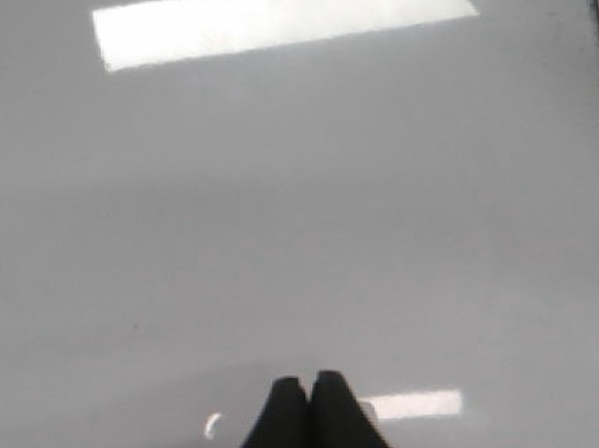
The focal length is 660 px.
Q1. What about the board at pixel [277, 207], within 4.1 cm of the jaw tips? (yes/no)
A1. no

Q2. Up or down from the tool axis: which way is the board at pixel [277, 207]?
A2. up

